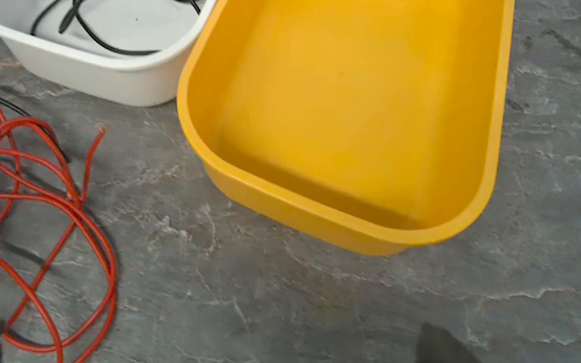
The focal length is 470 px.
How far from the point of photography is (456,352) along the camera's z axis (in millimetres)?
95

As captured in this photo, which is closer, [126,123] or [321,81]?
[126,123]

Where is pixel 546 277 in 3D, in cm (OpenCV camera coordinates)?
(13.7, 4.5, 30.5)

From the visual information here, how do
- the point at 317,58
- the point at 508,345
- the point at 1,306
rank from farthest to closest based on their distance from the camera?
the point at 317,58
the point at 508,345
the point at 1,306

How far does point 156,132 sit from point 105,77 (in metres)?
0.053

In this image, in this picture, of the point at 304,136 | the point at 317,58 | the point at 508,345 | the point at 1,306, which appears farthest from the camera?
the point at 317,58

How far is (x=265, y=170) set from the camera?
30.5 cm

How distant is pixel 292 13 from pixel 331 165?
11.9cm

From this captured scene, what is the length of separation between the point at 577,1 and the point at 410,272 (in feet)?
0.835

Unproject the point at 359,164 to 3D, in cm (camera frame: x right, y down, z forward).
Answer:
(4.1, -1.3, 31.4)

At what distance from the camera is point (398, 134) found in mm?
325

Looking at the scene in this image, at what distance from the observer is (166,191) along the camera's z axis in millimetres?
296

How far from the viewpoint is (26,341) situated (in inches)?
10.07

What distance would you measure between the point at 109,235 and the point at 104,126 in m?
0.072

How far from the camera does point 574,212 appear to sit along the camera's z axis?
32.3 centimetres

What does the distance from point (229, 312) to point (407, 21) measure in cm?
23.4

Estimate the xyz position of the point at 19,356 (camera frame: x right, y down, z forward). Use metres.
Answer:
(-0.146, 0.087, 0.253)

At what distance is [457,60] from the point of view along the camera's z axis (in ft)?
1.128

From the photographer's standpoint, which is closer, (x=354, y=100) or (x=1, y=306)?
(x=1, y=306)

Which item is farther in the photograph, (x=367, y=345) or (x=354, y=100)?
(x=354, y=100)

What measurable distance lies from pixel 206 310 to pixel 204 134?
9.3 centimetres

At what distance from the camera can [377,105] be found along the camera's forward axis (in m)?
0.332

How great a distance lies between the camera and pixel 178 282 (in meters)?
0.277
